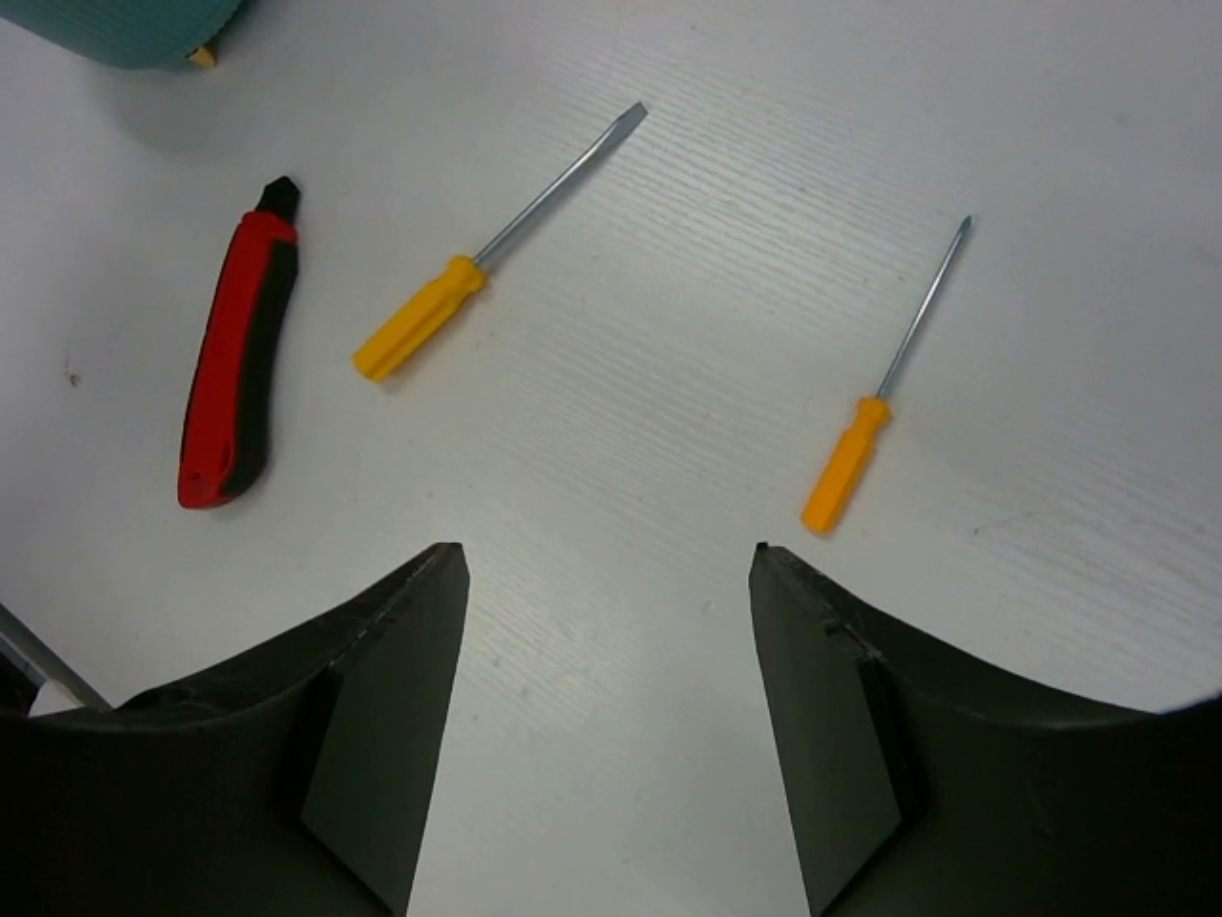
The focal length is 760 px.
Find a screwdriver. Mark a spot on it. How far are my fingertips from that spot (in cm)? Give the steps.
Where the fingertips would meet: pixel (604, 561), depth ≈ 14.9 cm
Screwdriver: pixel (464, 277), depth ≈ 30.7 cm
Forward = object depth − fingertip depth = 30.7 − 14.9 = 15.8 cm
Right of the fingertips ≈ -5.7 cm
Down from the fingertips ≈ -9.3 cm
Total distance = √(forward² + right² + down²) = √(15.8² + (-5.7)² + (-9.3)²) = 19.2 cm
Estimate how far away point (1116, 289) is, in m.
0.24
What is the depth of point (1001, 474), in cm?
25.0
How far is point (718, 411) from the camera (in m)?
0.28
